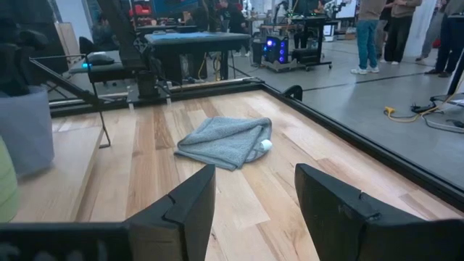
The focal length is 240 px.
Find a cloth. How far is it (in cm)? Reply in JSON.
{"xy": [221, 144], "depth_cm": 44.8}
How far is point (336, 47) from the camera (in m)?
5.539
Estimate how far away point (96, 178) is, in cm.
38.6
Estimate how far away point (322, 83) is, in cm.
382.3
